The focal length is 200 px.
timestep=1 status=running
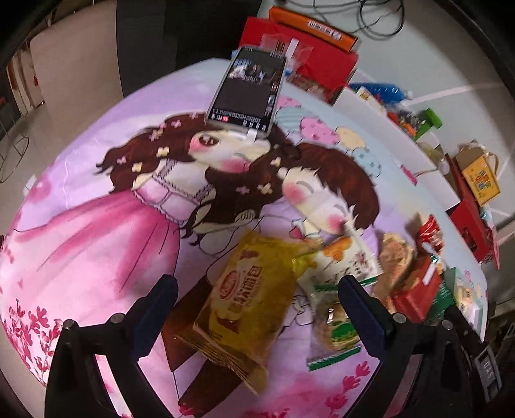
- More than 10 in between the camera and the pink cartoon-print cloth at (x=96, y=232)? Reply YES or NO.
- NO
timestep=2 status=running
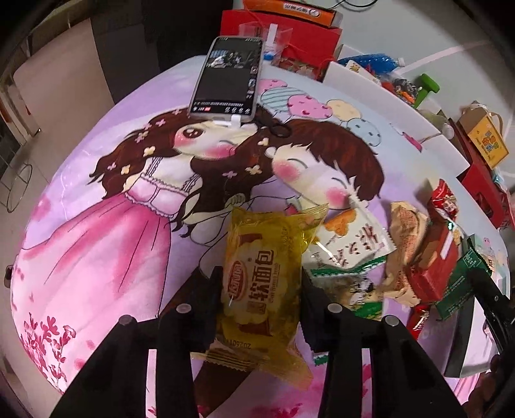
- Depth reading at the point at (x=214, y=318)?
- 3.3 in
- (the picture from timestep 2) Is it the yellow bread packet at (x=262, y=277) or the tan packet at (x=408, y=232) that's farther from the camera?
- the tan packet
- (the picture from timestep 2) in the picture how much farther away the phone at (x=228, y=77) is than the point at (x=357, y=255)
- 2.1 in
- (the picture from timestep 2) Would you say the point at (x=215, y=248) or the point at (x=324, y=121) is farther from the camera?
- the point at (x=324, y=121)
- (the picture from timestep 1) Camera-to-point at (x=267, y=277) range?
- 4.4 in
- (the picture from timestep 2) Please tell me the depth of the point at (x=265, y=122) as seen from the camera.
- 8.2 in
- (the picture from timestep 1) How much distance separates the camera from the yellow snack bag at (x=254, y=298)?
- 4.1 in
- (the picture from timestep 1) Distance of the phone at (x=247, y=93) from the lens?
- 8.2 in
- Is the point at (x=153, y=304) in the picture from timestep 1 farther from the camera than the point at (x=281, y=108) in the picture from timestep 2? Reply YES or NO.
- NO
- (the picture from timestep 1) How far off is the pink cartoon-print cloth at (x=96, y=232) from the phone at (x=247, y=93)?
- 8.8 in
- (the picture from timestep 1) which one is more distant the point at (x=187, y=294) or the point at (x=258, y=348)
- the point at (x=187, y=294)
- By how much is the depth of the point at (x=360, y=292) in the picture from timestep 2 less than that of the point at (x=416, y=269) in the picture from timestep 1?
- 1.2 in
